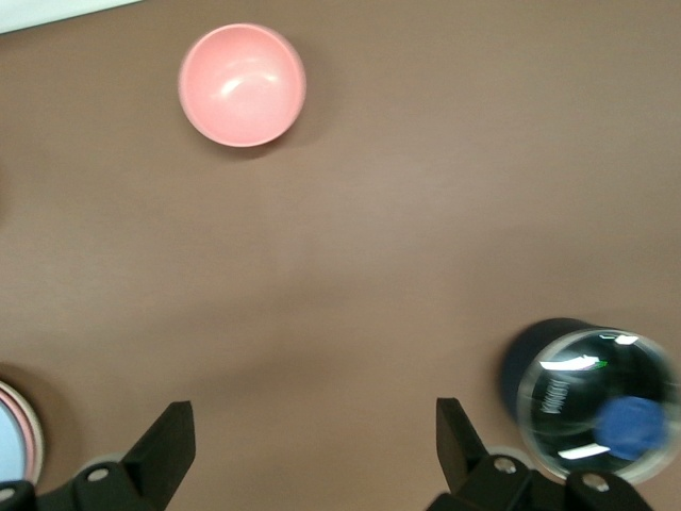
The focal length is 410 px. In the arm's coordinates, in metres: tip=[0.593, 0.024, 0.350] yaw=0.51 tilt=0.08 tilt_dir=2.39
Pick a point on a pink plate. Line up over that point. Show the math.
Pink plate: at (242, 73)
Spot straight below the gripper: (338, 292)
Offset right in the image ≈ -0.114 m
Offset up in the image ≈ 0.269 m
Image right, in the arm's axes = (cos(yaw), sin(yaw)) = (cos(0.51), sin(0.51)) = (0.873, 0.488)
Image up, in the arm's axes = (-sin(yaw), cos(yaw)) = (-0.488, 0.873)
Move = offset right × image right + offset up × image up = -0.114 × (0.873, 0.488) + 0.269 × (-0.488, 0.873) = (-0.231, 0.179) m
New position = tip + move = (0.593, 0.024) + (-0.231, 0.179) = (0.362, 0.203) m
Distance to move = √((-0.231)² + 0.179²) = 0.292 m
Lined up before the move (within 0.02 m)? 0.292 ≥ 0.02, so no
